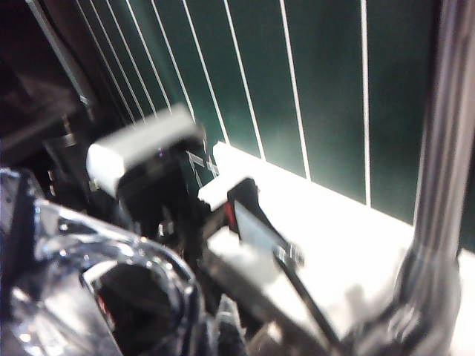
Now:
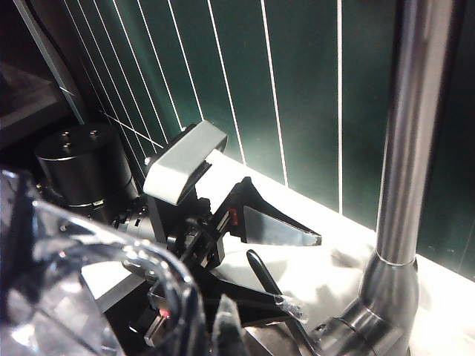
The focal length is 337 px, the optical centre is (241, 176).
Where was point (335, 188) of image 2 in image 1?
[361, 182]
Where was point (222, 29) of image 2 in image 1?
[237, 19]
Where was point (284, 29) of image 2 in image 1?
[303, 11]
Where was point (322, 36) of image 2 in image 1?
[344, 15]
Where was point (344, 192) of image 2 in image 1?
[372, 183]
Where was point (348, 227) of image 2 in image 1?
[377, 220]
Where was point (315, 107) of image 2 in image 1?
[338, 93]
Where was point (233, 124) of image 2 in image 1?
[251, 119]
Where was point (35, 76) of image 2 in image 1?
[55, 85]
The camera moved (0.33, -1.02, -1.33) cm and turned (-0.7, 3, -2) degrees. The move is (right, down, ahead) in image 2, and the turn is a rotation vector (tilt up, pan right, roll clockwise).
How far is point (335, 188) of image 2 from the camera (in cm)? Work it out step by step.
In image 1: (361, 182)
Lens distortion: small
With the camera's turn undone = (361, 182) rotated by (0.7, -3, 2) degrees = (341, 182)
Disparity in x = 341 − 335 = 6 px, too small to triangulate
Estimated depth ≈ 35.2 cm
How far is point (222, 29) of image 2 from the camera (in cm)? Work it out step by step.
In image 1: (237, 19)
Lens distortion: small
With the camera's turn undone = (237, 19) rotated by (0.7, -3, 2) degrees = (225, 13)
Disparity in y = 13 − 29 = -16 px
Pixels from centre = 13 − 176 = -163 px
Depth = (focal length × move down − pixels from centre × move ahead) / disparity = (337 × (-1.02) − (-163) × (-1.33)) / (-16) = (-343.74 − 216.79) / (-16) = -560.53 / (-16) = 35.0 cm
